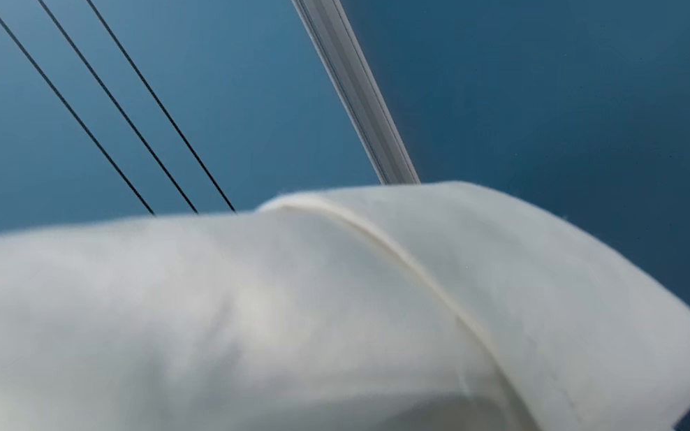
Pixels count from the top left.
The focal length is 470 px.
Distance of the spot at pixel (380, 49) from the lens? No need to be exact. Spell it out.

fifty-one centimetres

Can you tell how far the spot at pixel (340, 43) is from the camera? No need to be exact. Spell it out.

fifty-six centimetres

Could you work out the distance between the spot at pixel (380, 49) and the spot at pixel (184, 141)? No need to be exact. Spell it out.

twenty-four centimetres

